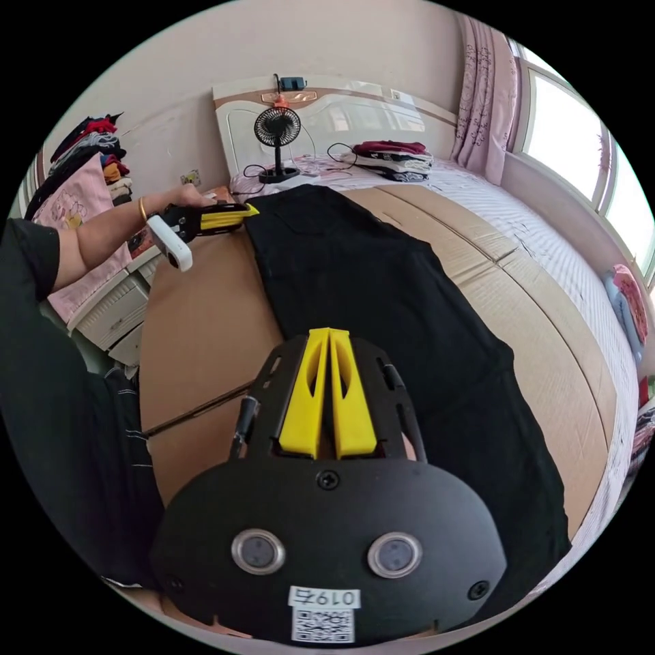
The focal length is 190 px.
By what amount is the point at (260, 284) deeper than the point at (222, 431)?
130 millimeters
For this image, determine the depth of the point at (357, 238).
385 millimeters
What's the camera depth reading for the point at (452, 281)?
362 millimeters
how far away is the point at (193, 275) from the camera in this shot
393 millimeters
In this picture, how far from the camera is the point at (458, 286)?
352 millimeters
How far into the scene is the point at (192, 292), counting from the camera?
363 millimeters
